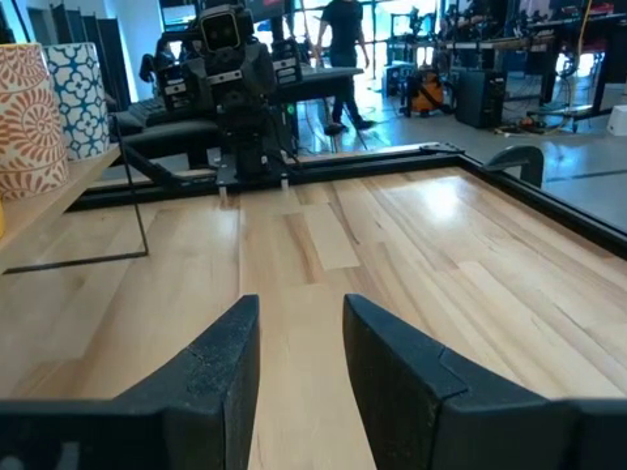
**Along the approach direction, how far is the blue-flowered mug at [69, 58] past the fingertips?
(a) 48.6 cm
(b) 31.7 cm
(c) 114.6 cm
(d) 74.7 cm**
b

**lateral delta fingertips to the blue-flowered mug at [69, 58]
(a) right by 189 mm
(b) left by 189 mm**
b

